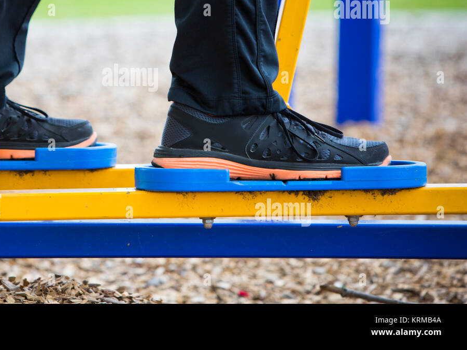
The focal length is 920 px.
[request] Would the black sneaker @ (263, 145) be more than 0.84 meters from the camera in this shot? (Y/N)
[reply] Y
